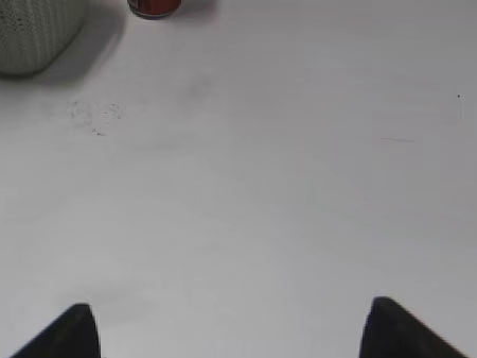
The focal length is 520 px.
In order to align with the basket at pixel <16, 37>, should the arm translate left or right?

Left.

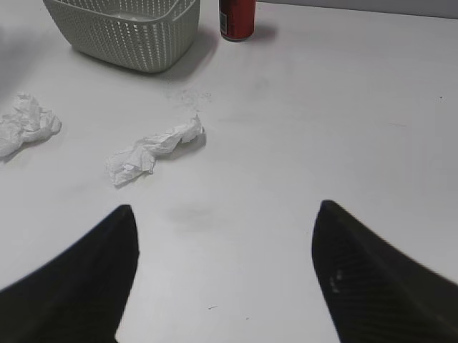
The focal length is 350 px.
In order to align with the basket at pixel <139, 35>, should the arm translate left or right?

Left.

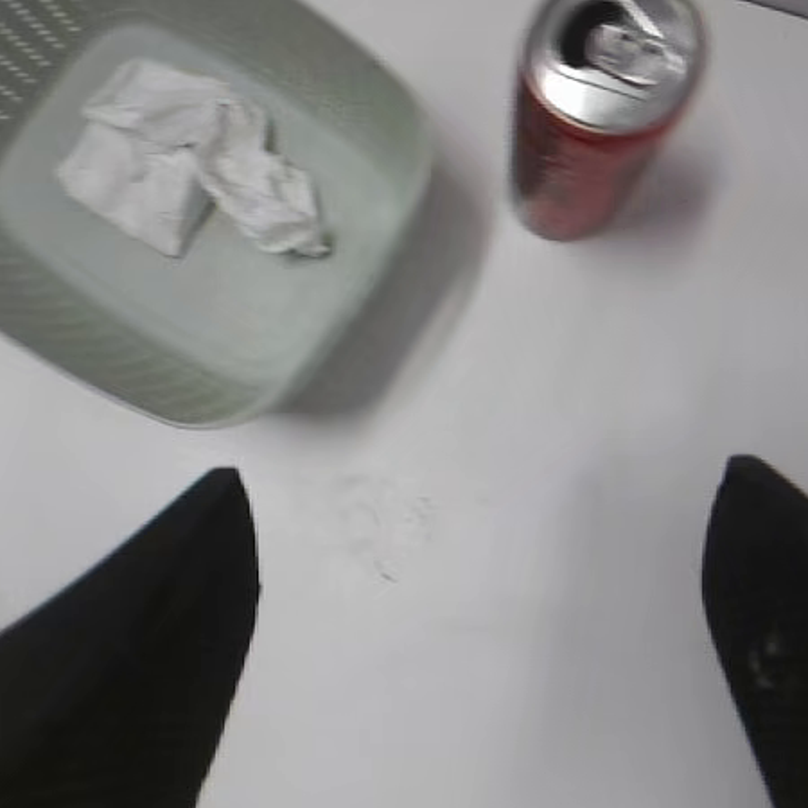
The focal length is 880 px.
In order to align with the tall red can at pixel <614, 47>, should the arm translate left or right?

Right.

